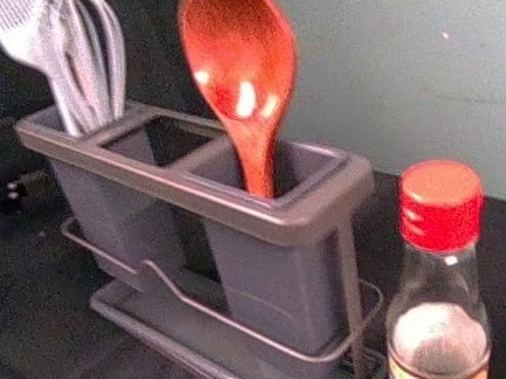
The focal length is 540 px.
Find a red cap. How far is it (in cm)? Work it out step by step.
Position in the image: (443, 197)
Edge pixels: (441, 160), (441, 251)
Apparent size = 251 - 160 = 91 px
Actual size ≈ 3.5 cm
Depth = focal length × actual size / apparent size = 540 × 3.5 / 91 = 20.8 cm
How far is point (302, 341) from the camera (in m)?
0.27
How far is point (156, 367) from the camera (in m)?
0.37
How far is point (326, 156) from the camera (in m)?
0.25
